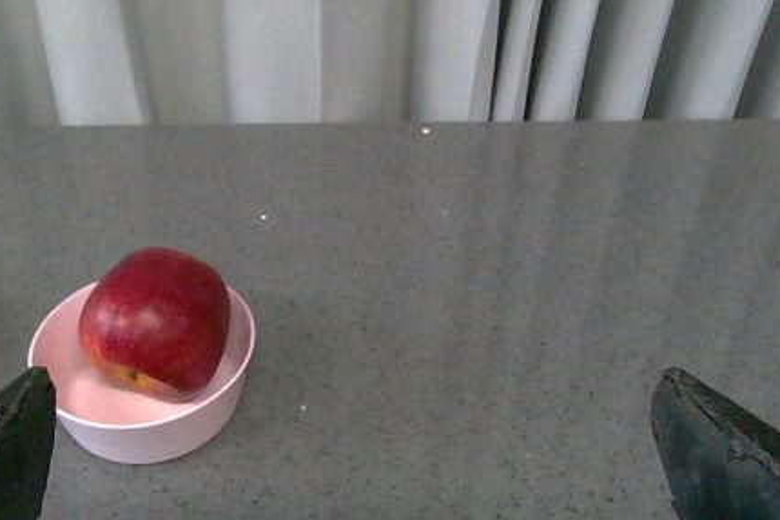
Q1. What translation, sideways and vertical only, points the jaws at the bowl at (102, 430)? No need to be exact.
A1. Just 4 in left and 7 in down.

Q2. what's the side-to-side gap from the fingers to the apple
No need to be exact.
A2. About 3 in left, I think.

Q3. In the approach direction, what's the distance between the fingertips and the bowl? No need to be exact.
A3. 7 in along the approach axis.

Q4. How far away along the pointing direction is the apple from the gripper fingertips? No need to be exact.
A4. About 9 in.

